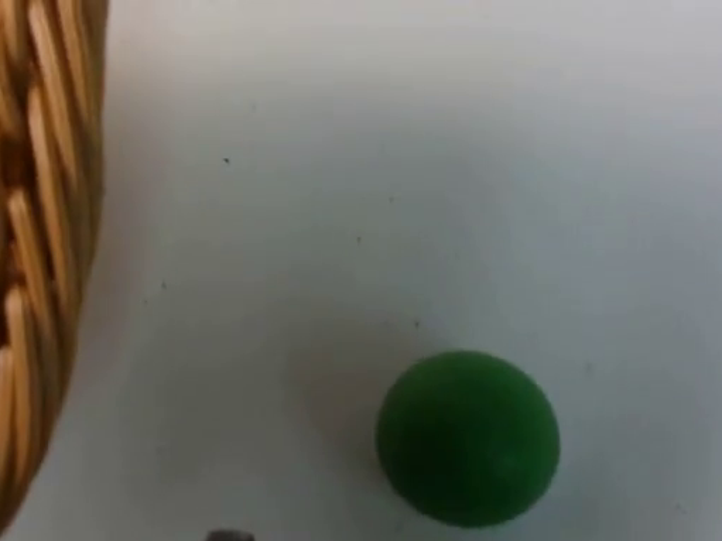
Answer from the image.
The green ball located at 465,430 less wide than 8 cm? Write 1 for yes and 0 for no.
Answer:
1
